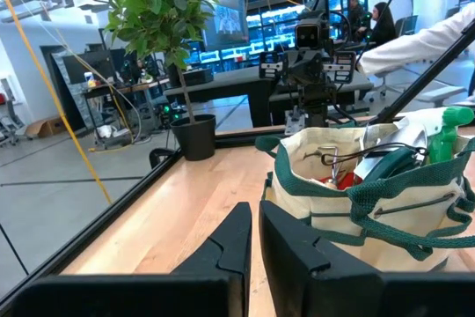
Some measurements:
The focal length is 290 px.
Which is closer to the gripper's jaws: the green spray bottle, or the bag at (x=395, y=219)?
A. the green spray bottle
B. the bag
B.
